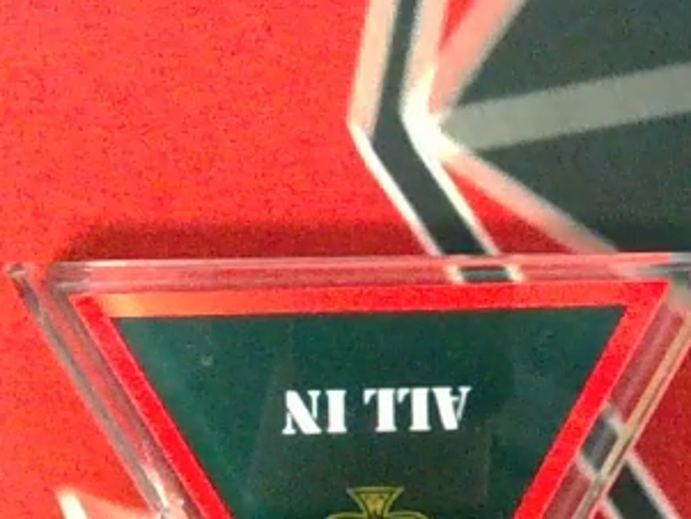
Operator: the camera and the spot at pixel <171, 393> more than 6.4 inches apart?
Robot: no
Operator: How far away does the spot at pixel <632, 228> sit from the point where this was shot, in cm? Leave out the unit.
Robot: 9.5
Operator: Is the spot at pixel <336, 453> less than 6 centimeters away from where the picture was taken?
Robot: no
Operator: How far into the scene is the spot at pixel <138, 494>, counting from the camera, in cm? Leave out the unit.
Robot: 9.4
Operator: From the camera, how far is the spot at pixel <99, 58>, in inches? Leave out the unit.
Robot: 3.8
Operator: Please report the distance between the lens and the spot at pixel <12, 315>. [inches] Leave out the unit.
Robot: 3.7
